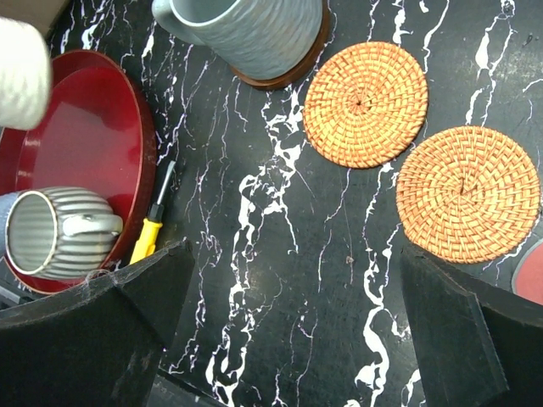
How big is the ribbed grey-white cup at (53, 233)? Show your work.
Actual size ≈ 12.1 cm
Edge pixels: (6, 233), (119, 233)
Size in pixels = 119 - 6 = 113 px
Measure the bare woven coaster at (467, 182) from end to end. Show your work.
Actual size ≈ 9.8 cm
Edge pixels: (468, 126), (468, 262)
Size in pixels = 262 - 126 = 136 px
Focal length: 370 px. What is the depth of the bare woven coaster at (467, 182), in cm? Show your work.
Distance from the camera = focal length × actual size / size in pixels = 370 × 9.8 / 136 = 26.7 cm
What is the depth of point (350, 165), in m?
0.304
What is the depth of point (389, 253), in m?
0.289
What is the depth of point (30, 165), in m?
0.521
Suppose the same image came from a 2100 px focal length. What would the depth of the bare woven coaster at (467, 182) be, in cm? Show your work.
Distance from the camera = focal length × actual size / size in pixels = 2100 × 9.8 / 136 = 151.3 cm
